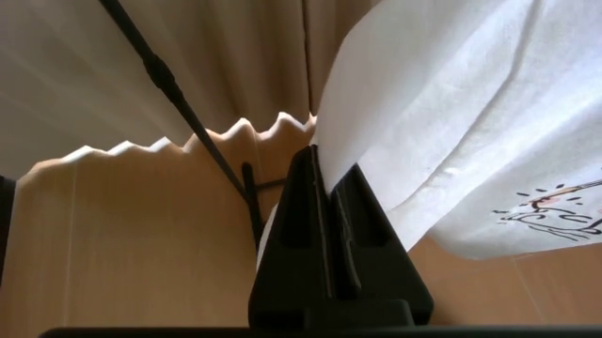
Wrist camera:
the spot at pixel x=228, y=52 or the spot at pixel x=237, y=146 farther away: The spot at pixel x=237, y=146.
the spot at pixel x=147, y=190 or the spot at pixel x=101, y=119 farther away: The spot at pixel x=147, y=190.
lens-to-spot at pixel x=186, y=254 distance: 4.0 ft.
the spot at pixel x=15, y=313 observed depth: 3.9 ft.
